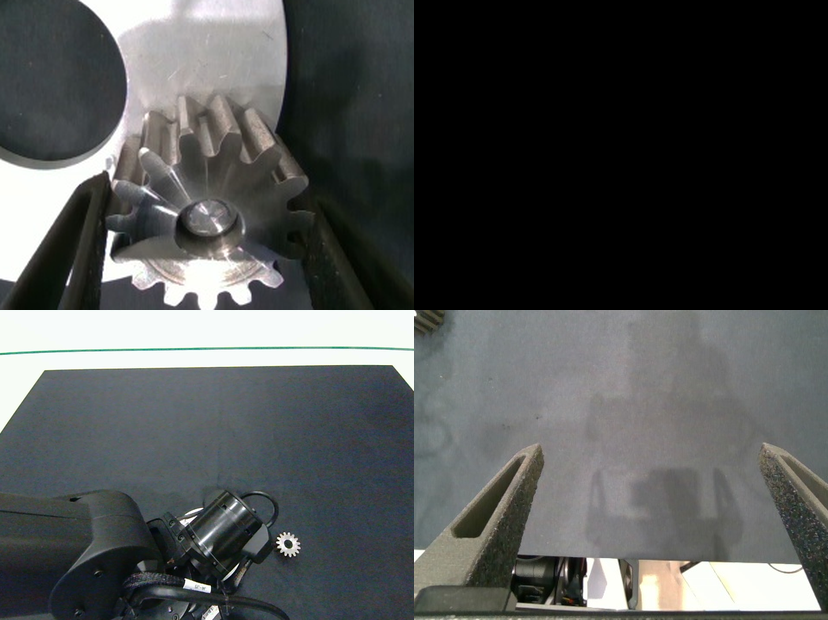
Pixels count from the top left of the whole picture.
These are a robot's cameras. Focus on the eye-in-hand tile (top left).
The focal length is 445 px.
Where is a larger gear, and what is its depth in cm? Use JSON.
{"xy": [197, 227], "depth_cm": 10.8}
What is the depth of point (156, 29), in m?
0.12
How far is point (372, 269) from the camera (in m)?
0.09
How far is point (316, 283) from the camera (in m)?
0.10
